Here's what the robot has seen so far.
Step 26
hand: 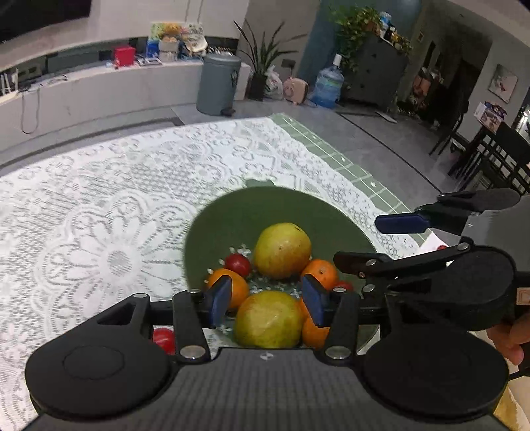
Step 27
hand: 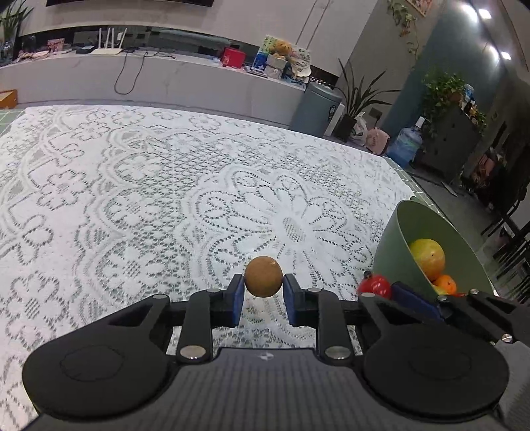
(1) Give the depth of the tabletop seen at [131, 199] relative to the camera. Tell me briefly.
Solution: Looks like 23.1 centimeters.
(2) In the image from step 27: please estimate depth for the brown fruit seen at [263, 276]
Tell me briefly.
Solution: 15.0 centimeters.
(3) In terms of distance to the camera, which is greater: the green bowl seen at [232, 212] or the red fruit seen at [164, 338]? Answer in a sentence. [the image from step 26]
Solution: That's the green bowl.
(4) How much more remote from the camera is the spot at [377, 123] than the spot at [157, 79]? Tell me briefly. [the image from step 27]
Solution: 103.2 centimeters more distance.
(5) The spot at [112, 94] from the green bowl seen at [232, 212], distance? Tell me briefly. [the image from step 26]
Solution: approx 151.3 centimeters
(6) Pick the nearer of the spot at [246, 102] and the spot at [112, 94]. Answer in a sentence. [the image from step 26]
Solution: I'd say the spot at [112, 94].
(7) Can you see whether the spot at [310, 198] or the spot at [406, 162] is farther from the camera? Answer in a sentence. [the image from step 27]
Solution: I think the spot at [406, 162].
